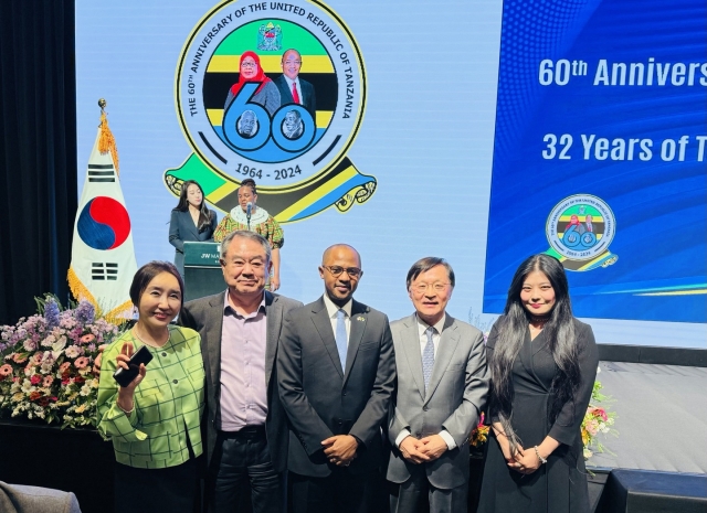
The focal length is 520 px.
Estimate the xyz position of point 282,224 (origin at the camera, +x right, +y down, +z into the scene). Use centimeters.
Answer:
(-63, -28, 459)

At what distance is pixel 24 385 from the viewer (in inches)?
87.1

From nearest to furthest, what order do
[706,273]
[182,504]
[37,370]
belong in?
[182,504] < [37,370] < [706,273]

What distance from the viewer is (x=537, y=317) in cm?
184

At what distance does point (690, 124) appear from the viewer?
13.7 feet

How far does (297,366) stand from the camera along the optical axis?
1804mm

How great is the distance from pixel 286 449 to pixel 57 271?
166 inches

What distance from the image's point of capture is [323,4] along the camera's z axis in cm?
434

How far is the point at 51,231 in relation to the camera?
16.5 feet

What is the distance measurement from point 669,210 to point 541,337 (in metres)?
3.22

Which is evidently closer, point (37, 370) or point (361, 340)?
point (361, 340)

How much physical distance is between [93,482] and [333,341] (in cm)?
126

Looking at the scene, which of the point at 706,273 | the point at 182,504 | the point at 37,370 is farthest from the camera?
the point at 706,273

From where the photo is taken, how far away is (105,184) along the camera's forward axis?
4711mm

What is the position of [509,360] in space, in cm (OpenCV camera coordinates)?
(54, 36, 180)

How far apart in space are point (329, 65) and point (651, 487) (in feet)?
12.2

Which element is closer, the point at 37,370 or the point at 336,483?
the point at 336,483

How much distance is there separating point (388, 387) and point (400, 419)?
0.12 meters

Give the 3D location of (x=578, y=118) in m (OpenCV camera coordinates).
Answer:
(1.83, -1.12, 4.24)

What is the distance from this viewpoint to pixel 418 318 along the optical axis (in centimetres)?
192

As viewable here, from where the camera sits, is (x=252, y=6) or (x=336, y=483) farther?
(x=252, y=6)

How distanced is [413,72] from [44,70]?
343 centimetres

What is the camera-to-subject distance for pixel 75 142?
499 centimetres
